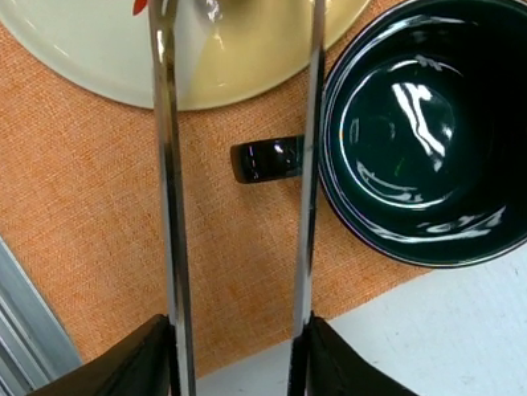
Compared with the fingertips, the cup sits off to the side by ninety-four millimetres to the right.
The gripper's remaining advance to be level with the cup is one hundred nineteen millimetres.
